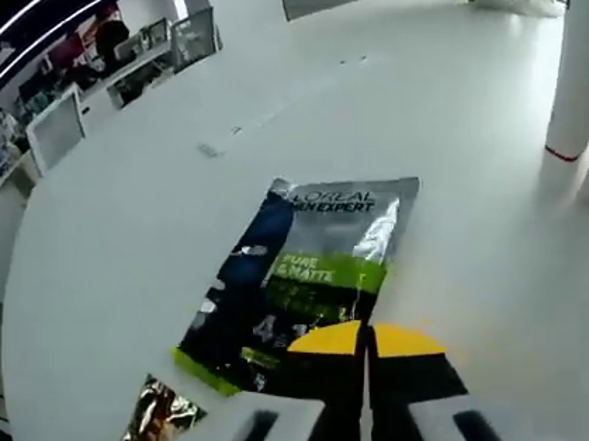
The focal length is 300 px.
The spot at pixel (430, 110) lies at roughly 25.3 centimeters from the camera.
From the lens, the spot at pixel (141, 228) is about 27.0 centimeters away.
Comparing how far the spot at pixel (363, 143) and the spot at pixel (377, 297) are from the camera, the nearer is the spot at pixel (377, 297).
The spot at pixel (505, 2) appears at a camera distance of 50.4 centimeters.
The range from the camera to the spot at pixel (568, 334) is 9.4 centimeters.
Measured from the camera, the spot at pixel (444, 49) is 35.6 centimeters away.
